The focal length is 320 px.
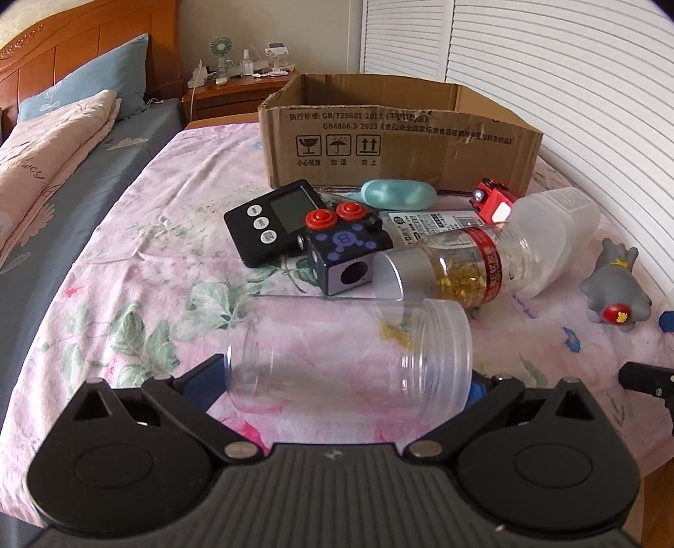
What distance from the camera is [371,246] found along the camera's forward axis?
6.92 inches

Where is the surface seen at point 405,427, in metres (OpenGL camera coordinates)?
(0.033, -0.066, -0.131)

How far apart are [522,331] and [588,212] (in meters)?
0.099

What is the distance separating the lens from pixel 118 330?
16.3cm

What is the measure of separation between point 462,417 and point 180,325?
0.520ft

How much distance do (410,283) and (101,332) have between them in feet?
0.624

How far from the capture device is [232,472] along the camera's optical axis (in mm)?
51

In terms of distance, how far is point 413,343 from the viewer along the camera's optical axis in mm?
110

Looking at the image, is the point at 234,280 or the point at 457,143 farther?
the point at 457,143

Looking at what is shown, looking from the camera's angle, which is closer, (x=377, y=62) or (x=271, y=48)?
(x=271, y=48)

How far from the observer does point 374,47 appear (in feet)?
3.574

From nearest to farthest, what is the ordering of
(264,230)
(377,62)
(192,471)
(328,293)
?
(192,471) → (328,293) → (264,230) → (377,62)

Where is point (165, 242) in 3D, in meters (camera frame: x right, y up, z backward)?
(-0.134, 0.033, -0.224)

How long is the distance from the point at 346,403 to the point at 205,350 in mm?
88

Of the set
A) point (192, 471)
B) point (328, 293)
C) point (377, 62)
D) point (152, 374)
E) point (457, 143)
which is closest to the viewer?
point (192, 471)

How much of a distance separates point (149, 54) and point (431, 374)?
143.4 centimetres

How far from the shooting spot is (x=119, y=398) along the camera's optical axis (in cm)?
7.5

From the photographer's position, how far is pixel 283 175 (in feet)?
0.847

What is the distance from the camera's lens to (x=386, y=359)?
0.110 meters

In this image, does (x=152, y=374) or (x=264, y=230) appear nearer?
(x=152, y=374)

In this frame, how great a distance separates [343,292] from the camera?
18.8 centimetres

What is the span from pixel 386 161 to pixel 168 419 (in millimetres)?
243

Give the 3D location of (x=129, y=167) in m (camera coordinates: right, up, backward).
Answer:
(-0.456, 0.259, -0.559)
